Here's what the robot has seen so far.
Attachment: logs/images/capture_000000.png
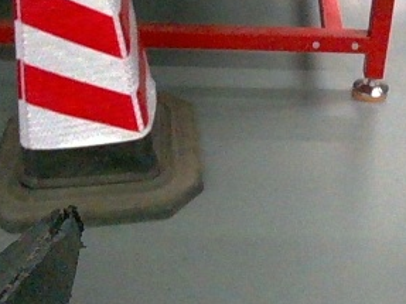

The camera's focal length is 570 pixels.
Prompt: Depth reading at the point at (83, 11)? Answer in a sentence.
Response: The point at (83, 11) has a depth from the camera of 85.5 cm.

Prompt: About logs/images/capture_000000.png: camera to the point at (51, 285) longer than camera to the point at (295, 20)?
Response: No.

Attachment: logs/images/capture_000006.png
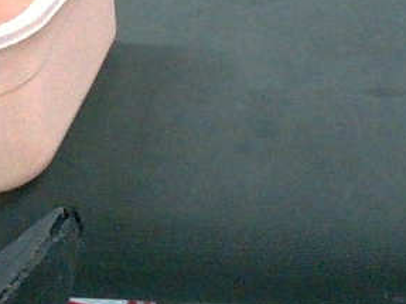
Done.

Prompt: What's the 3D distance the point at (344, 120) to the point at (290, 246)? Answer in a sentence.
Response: The vector from the point at (344, 120) to the point at (290, 246) has a length of 15.7 cm.

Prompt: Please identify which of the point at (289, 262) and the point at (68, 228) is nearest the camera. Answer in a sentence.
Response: The nearer to the camera, of the point at (289, 262) and the point at (68, 228), is the point at (68, 228).

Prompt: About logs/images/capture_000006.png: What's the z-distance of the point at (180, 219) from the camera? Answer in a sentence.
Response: As far as I can tell, the point at (180, 219) is 44.5 cm from the camera.

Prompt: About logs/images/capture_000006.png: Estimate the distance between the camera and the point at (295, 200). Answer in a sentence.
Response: The picture puts the point at (295, 200) at a depth of 44.9 cm.

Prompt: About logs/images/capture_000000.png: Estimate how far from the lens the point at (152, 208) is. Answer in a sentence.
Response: The picture puts the point at (152, 208) at a depth of 95.7 cm.

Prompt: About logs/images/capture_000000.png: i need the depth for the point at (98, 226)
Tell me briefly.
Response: The depth at the point at (98, 226) is 95.9 cm.

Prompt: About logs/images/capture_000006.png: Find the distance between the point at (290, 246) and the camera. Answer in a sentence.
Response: The camera is separated from the point at (290, 246) by 42.7 cm.

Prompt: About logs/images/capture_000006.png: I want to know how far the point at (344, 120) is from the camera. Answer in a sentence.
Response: The distance from the camera to the point at (344, 120) is 52.8 cm.

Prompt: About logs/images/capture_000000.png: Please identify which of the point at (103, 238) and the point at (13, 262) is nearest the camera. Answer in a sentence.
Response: Of the two, the point at (103, 238) and the point at (13, 262), the one nearest the camera is the point at (13, 262).

